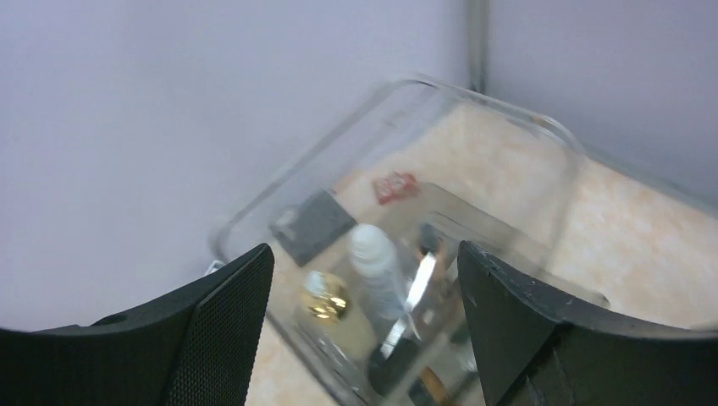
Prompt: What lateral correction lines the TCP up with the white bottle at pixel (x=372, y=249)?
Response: 0.7 centimetres to the right.

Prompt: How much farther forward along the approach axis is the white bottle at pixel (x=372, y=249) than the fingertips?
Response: 9.8 centimetres.

